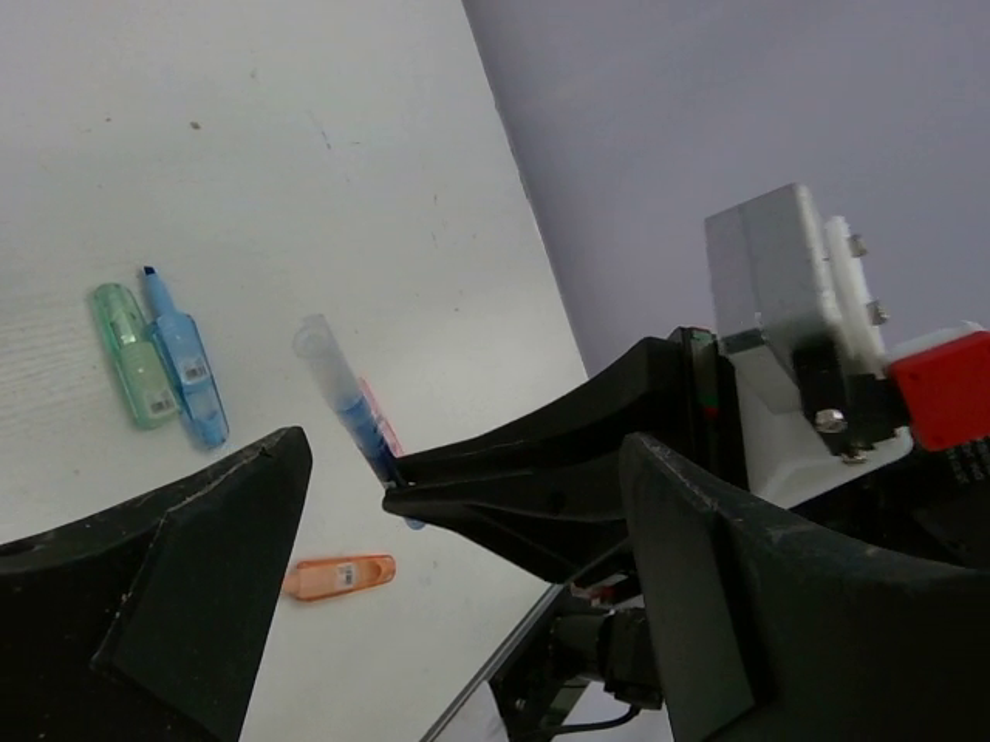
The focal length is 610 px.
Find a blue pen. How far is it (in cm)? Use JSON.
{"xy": [177, 340], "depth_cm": 36.4}
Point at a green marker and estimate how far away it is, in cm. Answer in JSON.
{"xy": [118, 316], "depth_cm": 34.2}
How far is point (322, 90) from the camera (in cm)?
50.1
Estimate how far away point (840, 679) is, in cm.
5.9
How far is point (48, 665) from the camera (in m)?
0.063
